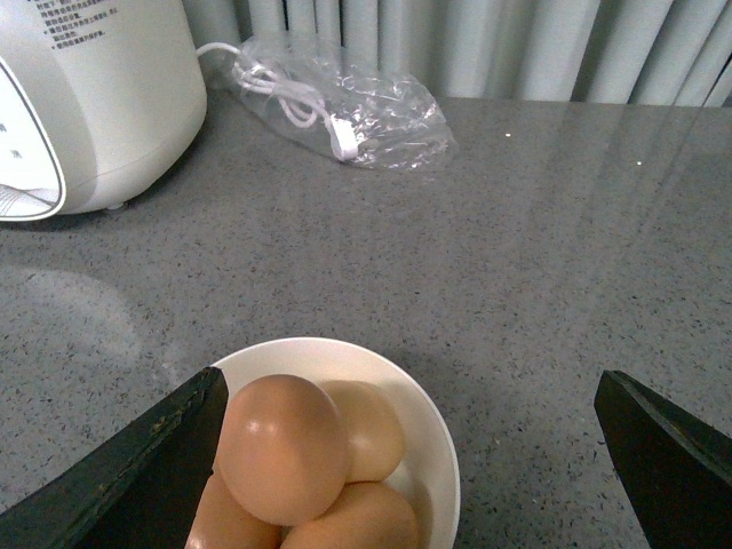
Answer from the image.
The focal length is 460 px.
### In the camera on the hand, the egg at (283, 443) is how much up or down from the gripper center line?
Down by 3.7 cm

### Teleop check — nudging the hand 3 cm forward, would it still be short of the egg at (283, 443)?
No

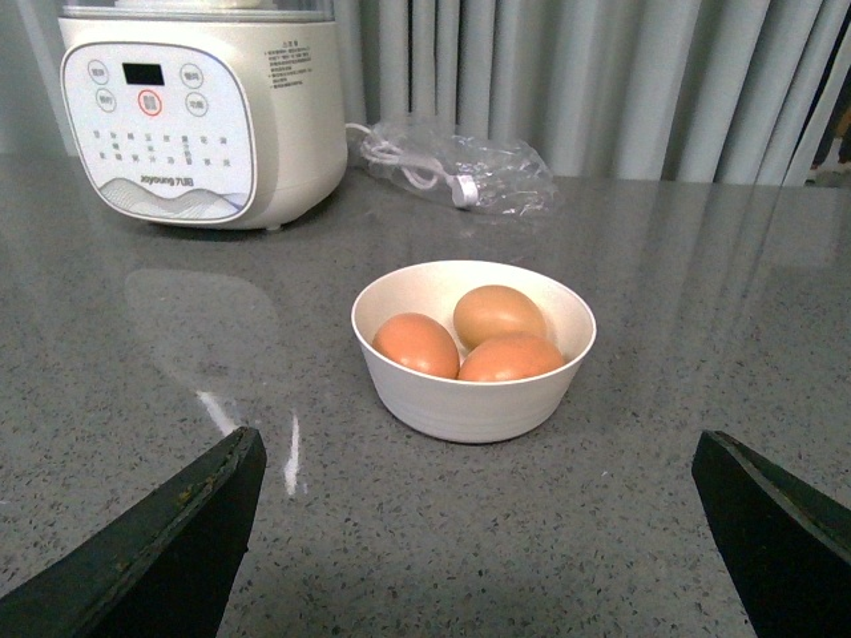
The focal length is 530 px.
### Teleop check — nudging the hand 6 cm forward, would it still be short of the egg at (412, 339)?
Yes

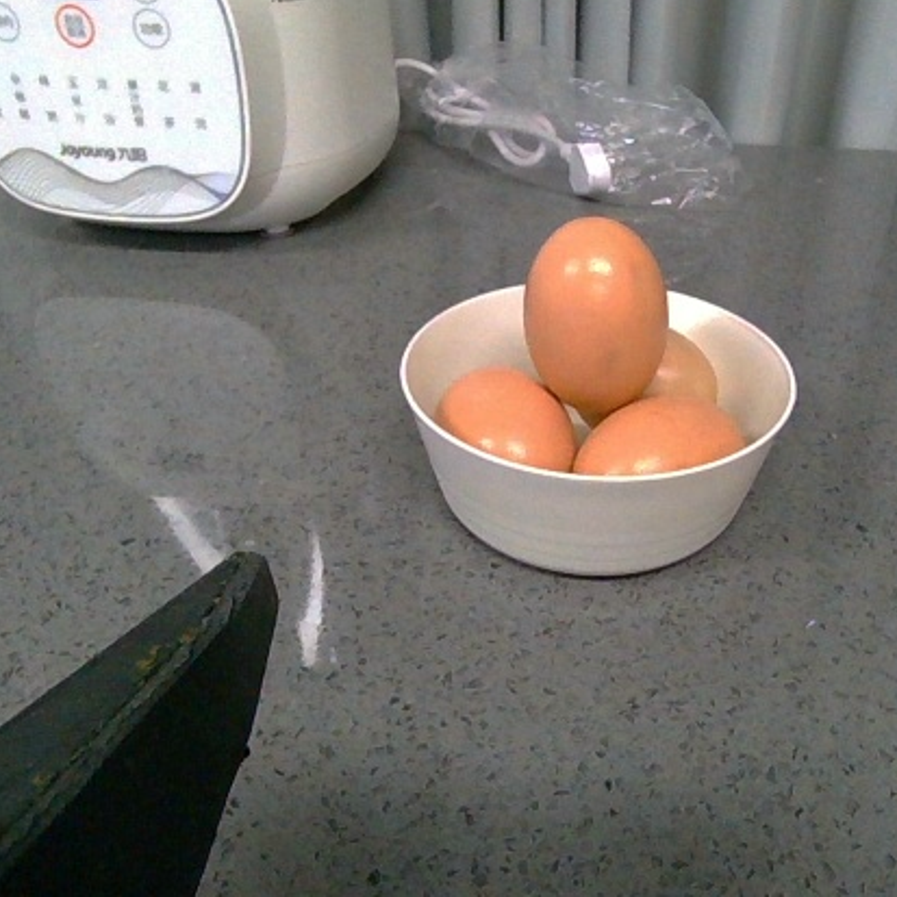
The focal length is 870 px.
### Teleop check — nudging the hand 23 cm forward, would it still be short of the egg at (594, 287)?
No

